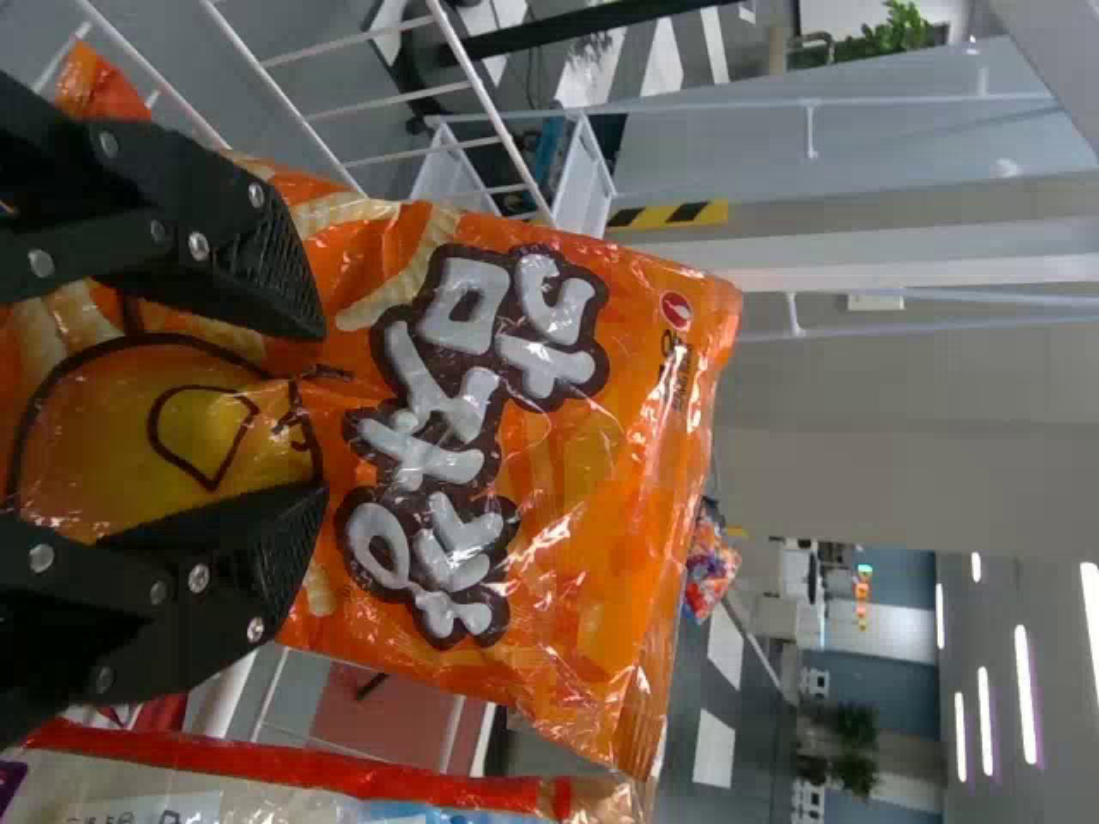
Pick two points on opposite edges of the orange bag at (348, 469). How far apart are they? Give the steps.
Actual size: about 12.0 cm
Edges: (292, 645), (434, 206)
Apparent size = sqrt((434 - 292)^2 + (645 - 206)^2) = 461 px
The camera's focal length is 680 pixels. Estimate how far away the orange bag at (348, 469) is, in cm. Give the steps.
Depth = focal length * actual size / apparent size = 680 * 12.0 / 461 = 17.7 cm
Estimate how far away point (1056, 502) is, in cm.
152.9
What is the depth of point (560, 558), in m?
0.172
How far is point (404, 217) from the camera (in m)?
0.185
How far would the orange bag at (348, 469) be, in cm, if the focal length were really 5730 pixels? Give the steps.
Depth = focal length * actual size / apparent size = 5730 * 12.0 / 461 = 149.2 cm
